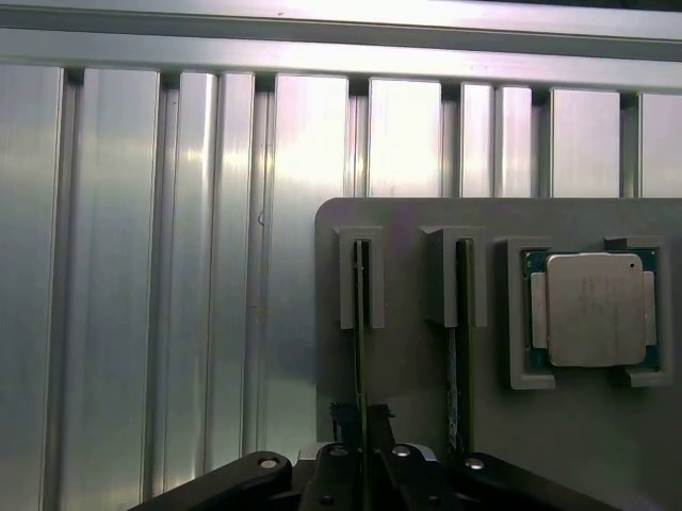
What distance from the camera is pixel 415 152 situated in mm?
177

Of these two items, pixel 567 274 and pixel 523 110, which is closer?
pixel 567 274

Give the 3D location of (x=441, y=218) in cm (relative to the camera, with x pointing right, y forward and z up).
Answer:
(4.1, 17.1, 1.7)

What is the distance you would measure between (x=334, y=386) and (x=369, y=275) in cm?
5.1

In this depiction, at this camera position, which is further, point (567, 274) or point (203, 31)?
point (203, 31)

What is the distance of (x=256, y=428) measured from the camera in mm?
171

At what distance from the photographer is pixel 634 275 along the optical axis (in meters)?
0.16

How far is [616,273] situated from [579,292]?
17 millimetres

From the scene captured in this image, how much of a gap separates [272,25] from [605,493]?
23.9cm

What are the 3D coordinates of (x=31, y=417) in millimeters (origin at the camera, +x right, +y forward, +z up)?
(-125, 168, -64)

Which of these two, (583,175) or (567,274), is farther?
(583,175)

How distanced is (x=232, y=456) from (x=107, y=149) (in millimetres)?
137

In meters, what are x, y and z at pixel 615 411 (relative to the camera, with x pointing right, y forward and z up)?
(0.112, 0.168, -0.061)

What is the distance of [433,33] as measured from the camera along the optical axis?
0.593 feet

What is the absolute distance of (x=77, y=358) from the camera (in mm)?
169

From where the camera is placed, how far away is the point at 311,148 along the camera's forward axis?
0.18 meters

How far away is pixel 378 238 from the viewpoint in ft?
0.48

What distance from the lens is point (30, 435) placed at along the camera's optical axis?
16.7cm

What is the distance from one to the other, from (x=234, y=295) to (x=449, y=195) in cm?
9.9

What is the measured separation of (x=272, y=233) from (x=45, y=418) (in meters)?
0.12

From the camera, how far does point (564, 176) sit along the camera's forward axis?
0.18 meters
